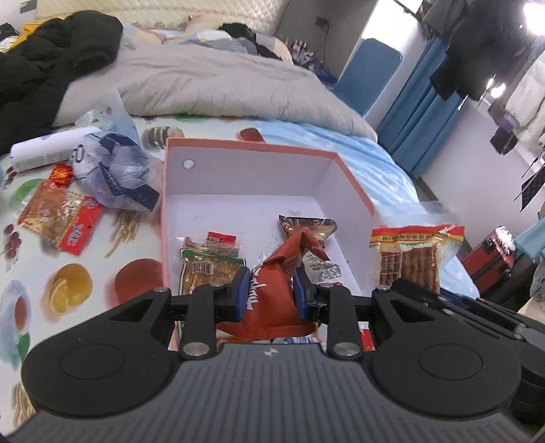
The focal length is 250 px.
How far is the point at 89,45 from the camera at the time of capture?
0.39 metres

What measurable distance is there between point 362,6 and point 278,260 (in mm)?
1954

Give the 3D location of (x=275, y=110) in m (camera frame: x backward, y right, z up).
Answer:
(-0.673, 0.008, 0.290)

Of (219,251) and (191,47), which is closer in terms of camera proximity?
(219,251)

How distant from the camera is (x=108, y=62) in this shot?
0.46 metres

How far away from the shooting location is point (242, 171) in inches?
16.87

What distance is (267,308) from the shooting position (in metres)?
0.13

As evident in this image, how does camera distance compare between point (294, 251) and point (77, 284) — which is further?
point (77, 284)

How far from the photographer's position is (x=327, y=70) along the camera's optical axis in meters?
1.68

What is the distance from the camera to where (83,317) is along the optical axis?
239mm

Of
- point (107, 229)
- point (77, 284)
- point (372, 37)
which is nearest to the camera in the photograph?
point (77, 284)

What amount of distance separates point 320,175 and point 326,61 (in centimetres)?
167.0

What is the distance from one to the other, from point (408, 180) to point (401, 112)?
5.182 feet

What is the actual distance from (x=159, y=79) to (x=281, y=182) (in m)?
0.42

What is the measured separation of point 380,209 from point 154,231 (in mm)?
504

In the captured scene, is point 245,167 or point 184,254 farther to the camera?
point 245,167

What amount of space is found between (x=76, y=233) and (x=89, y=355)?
1.162 feet

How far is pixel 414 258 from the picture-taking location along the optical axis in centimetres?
18.1

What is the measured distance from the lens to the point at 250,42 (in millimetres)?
1033

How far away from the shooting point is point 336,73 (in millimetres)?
1636

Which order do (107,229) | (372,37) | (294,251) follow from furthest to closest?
(372,37) → (107,229) → (294,251)

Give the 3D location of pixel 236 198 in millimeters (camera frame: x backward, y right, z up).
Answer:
(-459, -65, 29)

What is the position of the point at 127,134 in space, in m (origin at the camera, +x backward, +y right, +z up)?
(-0.420, -0.280, 0.155)
